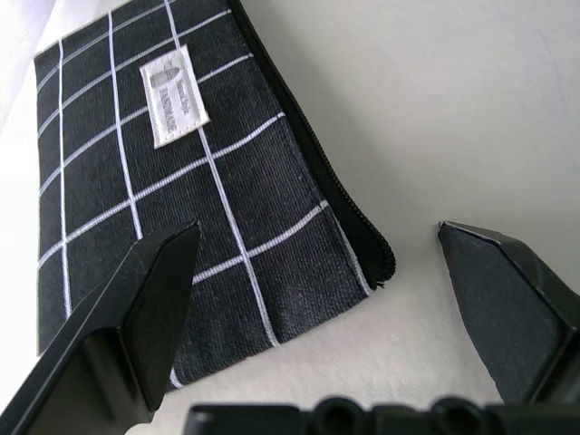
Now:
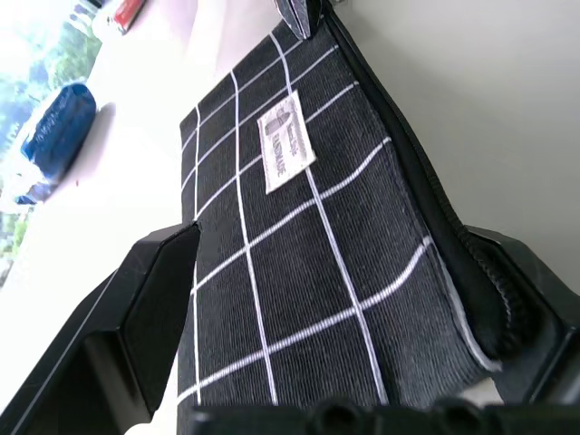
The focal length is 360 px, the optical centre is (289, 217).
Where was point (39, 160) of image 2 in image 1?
out of view
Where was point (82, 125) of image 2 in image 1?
out of view
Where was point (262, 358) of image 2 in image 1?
hidden
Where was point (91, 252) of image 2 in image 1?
out of view
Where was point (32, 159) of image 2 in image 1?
out of view
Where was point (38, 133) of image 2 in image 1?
out of view
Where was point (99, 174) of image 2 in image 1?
out of view
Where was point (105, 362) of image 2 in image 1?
on the gripper
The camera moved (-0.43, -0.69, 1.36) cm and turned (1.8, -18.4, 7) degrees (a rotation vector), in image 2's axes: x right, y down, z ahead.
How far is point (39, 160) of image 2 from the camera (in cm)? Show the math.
In image 1: out of view, so can't triangulate
Depth ≈ 45.0 cm
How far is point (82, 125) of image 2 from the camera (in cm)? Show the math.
In image 1: out of view, so can't triangulate
Depth ≈ 48.4 cm
